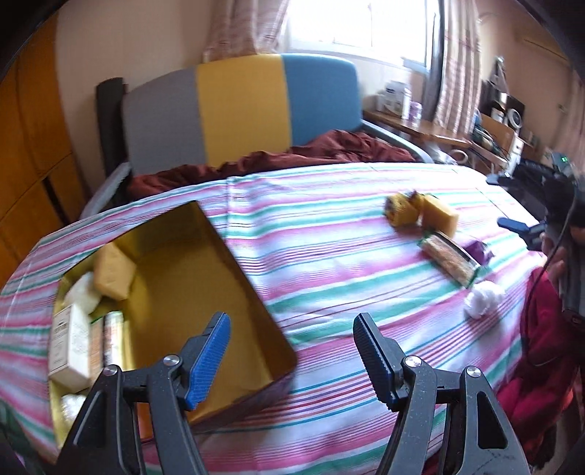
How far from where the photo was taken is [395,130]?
3.186 ft

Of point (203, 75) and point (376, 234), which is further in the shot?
point (203, 75)

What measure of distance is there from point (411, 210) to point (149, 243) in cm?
42.4

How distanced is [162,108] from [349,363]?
1.078 m

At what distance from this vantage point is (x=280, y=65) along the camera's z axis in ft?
2.360

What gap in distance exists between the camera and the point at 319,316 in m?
0.227

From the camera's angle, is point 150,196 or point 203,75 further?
point 203,75

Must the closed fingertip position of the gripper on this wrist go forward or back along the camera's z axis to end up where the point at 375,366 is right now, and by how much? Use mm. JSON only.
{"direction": "back", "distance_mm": 51}

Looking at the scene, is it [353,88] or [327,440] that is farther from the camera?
[353,88]

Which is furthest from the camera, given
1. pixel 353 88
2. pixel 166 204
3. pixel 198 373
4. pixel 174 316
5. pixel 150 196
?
pixel 353 88

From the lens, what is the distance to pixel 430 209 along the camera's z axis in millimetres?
312

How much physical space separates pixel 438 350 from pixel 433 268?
0.418 ft

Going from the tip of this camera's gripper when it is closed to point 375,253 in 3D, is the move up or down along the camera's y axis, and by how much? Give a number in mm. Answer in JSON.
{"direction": "up", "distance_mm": 38}

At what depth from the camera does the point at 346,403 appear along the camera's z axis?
0.162 meters

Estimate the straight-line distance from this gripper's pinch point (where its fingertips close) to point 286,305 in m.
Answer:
0.112

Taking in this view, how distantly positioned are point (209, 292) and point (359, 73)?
1.500 metres

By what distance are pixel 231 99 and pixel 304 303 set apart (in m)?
0.914

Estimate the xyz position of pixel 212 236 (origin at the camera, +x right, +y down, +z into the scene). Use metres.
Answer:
(-0.107, -0.026, 0.296)

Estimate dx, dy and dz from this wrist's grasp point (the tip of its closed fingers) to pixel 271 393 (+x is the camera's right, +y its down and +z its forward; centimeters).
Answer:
(-1.5, 7.0, 1.6)

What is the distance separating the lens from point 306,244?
308mm

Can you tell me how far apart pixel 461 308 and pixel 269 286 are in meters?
0.251

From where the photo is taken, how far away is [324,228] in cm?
33.4

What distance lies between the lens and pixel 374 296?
24.3 centimetres

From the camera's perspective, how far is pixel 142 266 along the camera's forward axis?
28.8 centimetres

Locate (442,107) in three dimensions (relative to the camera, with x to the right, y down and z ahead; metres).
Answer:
(1.117, -1.086, 1.084)

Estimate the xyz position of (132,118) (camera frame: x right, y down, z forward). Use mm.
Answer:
(-704, -609, 671)

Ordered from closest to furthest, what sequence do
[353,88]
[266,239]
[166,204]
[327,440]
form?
[327,440] < [266,239] < [166,204] < [353,88]
